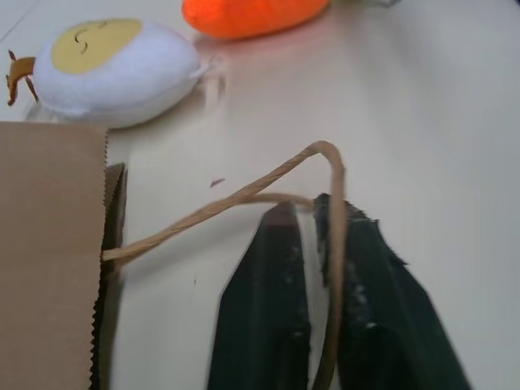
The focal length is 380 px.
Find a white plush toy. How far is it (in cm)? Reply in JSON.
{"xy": [114, 72], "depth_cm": 17.7}
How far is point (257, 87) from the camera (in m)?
0.204
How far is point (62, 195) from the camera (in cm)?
12.2
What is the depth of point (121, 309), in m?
0.120
